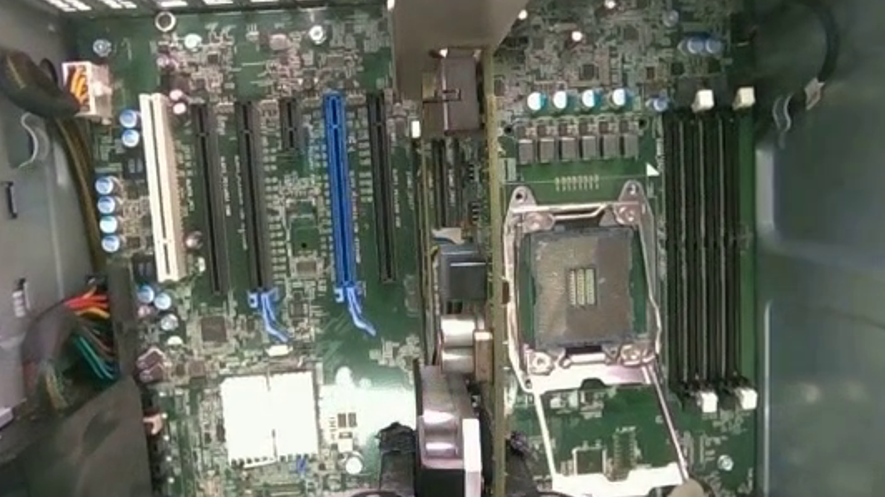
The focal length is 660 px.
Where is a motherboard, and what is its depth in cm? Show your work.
Pixel: (306, 235)
Edge pixels: (109, 251), (749, 224)
Span in pixels = √((749 − 109)² + (251 − 224)²) = 641 px
Actual span ≈ 31.4 cm
Depth = focal length × actual span / span in pixels = 660 × 31.4 / 641 = 32.3 cm
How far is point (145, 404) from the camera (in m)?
0.319
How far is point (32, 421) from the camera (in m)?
0.236
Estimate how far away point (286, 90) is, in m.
0.310
